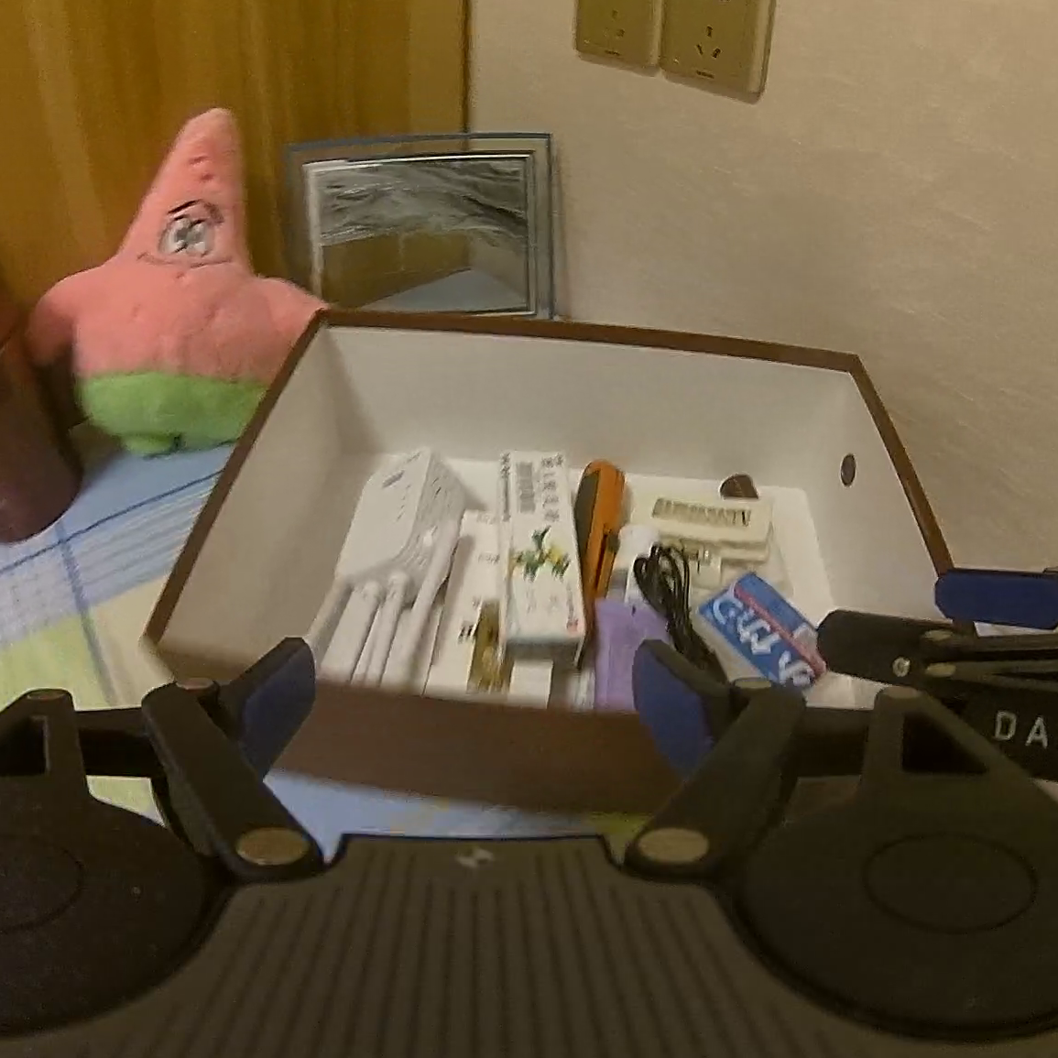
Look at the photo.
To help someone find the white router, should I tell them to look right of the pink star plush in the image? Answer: Yes.
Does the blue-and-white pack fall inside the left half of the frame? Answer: No.
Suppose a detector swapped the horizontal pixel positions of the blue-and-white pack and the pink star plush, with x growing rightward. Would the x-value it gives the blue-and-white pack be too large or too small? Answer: Too small.
